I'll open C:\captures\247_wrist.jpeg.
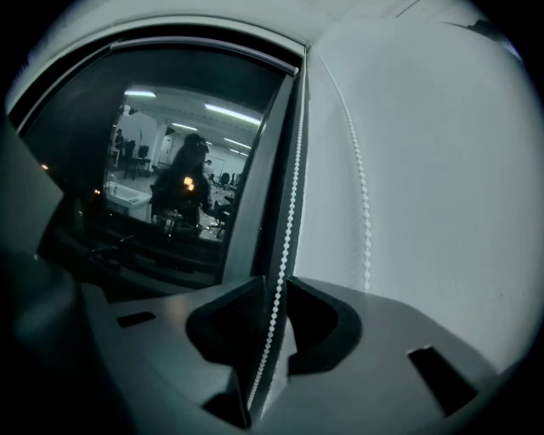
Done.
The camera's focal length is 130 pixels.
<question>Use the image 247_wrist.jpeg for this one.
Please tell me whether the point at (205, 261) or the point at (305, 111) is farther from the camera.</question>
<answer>The point at (305, 111) is further.</answer>
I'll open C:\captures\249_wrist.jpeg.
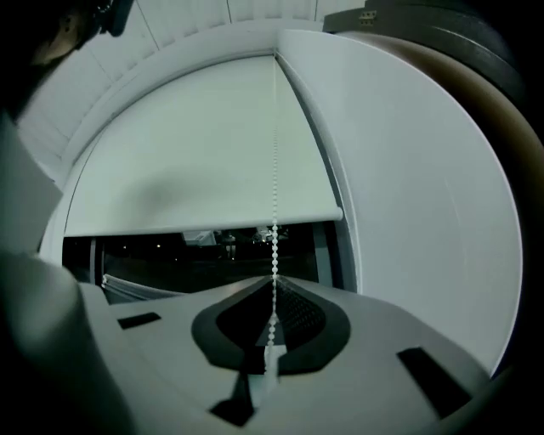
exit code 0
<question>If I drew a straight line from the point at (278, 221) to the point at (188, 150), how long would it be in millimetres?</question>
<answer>About 285mm, straight-line.</answer>
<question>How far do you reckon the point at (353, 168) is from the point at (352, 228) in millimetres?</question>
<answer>Close to 114mm.</answer>
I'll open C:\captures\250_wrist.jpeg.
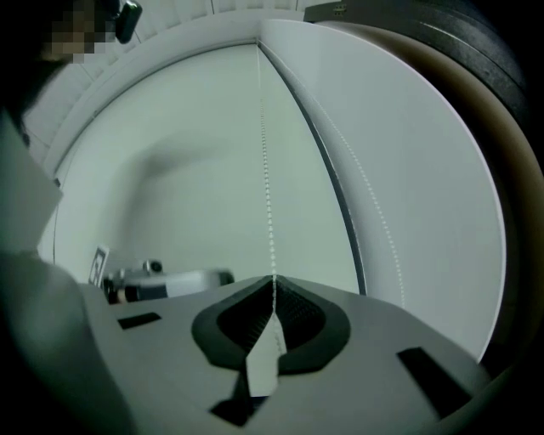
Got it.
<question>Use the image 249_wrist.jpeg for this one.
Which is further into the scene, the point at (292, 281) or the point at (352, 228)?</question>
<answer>The point at (352, 228) lies farther out.</answer>
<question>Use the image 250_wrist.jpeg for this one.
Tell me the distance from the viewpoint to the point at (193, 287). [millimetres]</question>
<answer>Maybe 87mm.</answer>
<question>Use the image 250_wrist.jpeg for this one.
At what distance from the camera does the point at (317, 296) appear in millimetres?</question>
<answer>Looks like 67mm.</answer>
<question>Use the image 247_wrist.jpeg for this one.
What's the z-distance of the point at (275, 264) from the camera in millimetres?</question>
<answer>It's roughly 131mm from the lens.</answer>
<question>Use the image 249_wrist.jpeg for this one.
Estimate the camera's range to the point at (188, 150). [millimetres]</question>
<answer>The camera is 268mm from the point at (188, 150).</answer>
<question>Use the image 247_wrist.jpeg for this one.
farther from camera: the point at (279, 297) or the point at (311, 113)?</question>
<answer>The point at (311, 113).</answer>
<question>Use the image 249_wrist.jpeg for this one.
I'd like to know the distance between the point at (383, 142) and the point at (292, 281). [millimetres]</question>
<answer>~197mm</answer>
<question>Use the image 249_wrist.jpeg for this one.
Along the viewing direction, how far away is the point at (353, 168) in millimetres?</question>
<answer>Roughly 202mm.</answer>
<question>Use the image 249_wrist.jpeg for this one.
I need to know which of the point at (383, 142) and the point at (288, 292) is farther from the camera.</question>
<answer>The point at (383, 142) is farther.</answer>
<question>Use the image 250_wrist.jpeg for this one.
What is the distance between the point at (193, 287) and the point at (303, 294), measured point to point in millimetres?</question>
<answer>I get 85mm.</answer>
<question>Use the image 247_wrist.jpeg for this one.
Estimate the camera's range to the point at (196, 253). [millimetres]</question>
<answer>About 147mm.</answer>
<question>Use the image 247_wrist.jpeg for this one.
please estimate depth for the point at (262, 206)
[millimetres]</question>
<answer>The point at (262, 206) sits about 166mm away.</answer>
